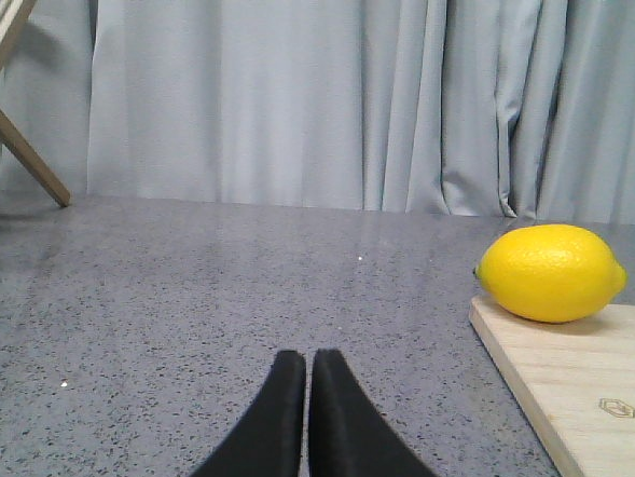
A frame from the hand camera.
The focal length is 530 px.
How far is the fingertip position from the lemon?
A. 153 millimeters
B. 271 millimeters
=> B
